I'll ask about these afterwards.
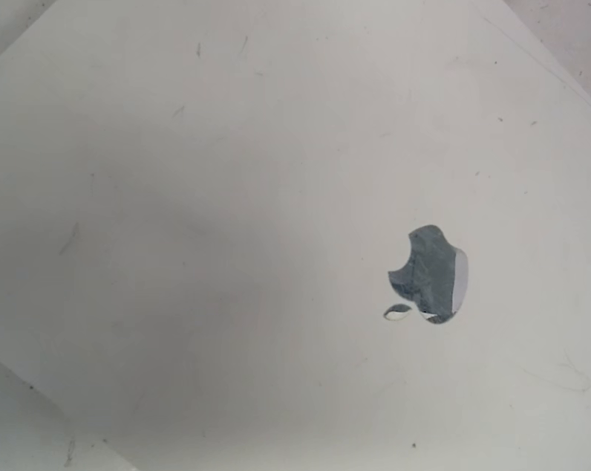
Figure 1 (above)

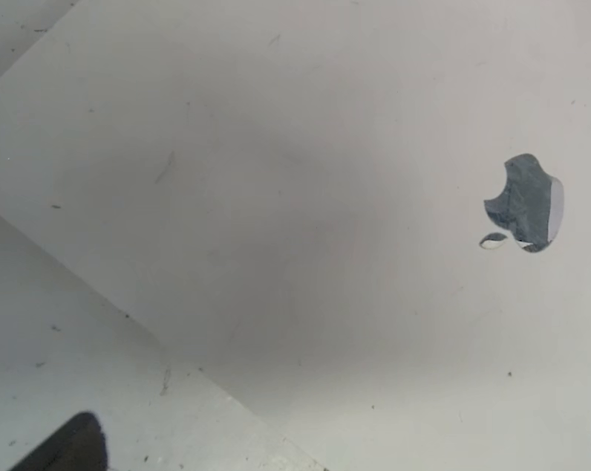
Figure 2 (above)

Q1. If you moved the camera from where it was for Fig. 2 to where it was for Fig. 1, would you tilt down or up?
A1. up

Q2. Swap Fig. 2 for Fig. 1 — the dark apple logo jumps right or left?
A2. left

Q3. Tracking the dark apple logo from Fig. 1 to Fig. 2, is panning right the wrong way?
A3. no

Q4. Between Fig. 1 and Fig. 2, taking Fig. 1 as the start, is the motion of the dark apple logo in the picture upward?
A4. yes

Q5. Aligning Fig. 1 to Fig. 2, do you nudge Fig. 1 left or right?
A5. right

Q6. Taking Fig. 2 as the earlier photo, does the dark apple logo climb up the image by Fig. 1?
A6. no

